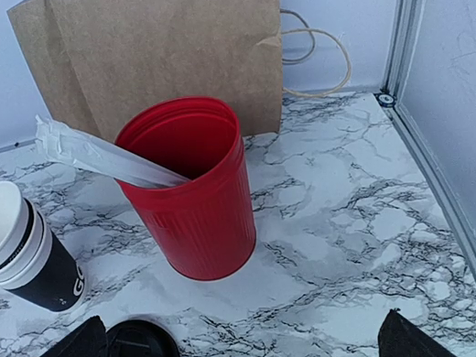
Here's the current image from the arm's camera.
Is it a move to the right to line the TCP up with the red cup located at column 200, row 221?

No.

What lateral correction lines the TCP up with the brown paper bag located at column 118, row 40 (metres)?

left: 0.136

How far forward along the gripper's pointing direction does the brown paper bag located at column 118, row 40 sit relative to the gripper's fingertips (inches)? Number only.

11.3

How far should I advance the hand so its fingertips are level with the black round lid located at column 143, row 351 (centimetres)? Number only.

9.7

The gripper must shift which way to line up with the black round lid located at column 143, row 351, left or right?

left

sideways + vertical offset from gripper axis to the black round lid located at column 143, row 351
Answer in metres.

left: 0.091 / down: 0.166

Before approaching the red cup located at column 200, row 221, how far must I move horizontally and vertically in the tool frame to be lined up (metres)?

left: 0.031 / down: 0.043

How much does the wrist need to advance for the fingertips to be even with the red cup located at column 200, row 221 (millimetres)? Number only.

135

